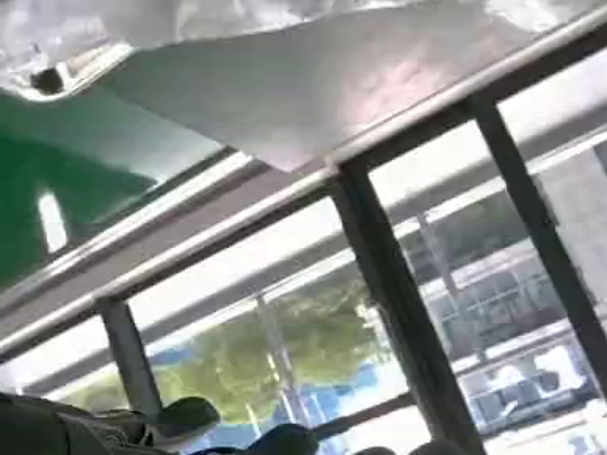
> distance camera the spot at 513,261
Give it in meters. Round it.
~2.59 m
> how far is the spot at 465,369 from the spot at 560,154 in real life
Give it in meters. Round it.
~0.88 m
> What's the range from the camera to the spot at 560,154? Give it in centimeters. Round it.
~253 cm
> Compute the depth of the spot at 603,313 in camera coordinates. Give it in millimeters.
~2440 mm
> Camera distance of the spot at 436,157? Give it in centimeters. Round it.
~273 cm
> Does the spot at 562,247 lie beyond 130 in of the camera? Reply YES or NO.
NO
